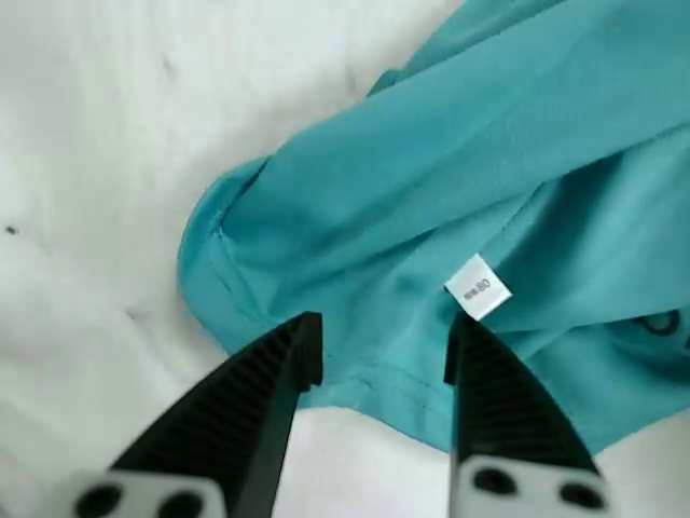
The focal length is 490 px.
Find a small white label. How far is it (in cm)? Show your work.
Location: (479, 287)
Endpoints: (460, 269), (493, 308)
Apparent size = √((493 − 460)² + (308 − 269)²) = 51 px
Actual size ≈ 1.8 cm
Depth = focal length × actual size / apparent size = 490 × 1.8 / 51 = 17.3 cm
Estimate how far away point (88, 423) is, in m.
0.175
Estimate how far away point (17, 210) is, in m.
0.186
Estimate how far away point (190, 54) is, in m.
0.174
